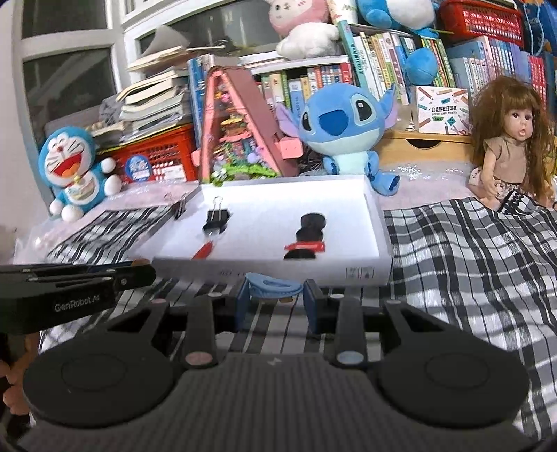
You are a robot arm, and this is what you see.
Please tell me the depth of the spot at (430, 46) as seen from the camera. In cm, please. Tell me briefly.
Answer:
The z-distance from the camera to the spot at (430, 46) is 37.7 cm.
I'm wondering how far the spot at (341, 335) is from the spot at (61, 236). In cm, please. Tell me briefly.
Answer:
From the spot at (61, 236) to the spot at (341, 335) it is 62.3 cm.
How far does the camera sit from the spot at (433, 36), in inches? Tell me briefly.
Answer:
The depth of the spot at (433, 36) is 15.1 in.
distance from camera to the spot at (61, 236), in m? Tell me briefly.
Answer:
Seen from the camera, the spot at (61, 236) lies at a depth of 0.438 m.
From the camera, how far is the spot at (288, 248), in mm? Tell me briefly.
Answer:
The range from the camera to the spot at (288, 248) is 294 mm.
